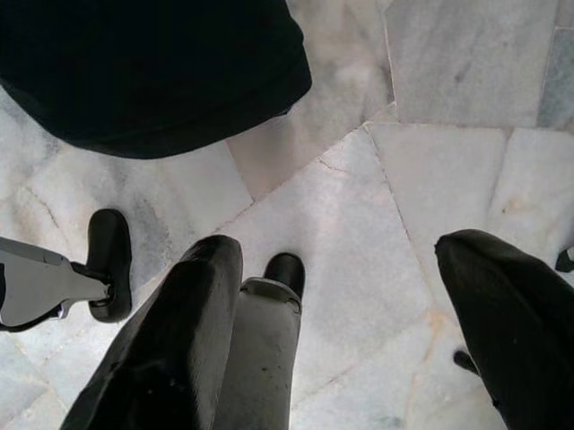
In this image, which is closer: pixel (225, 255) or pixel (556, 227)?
Pixel (225, 255) is closer.
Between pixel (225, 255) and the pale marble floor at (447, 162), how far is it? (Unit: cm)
It's about 62.1 cm.
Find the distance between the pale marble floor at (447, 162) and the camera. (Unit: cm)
About 62.7 cm.
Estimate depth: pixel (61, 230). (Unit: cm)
Maybe 64.6 cm.
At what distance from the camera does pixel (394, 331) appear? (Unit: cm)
Roughly 63.8 cm.
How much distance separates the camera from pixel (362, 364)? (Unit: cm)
Estimated at 64.3 cm.
